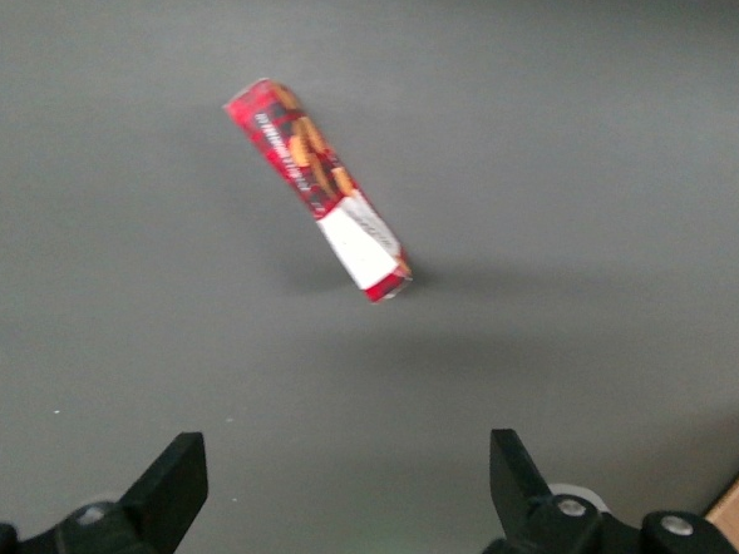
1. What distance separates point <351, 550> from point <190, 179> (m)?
Somewhere around 0.509 m.
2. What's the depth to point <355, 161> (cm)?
Around 51.2 cm.
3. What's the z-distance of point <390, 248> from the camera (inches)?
Roughly 18.2 in.
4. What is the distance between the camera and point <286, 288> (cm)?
Estimated at 54.8 cm.
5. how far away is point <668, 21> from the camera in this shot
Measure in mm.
472 mm or so.
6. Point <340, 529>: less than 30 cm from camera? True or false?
False
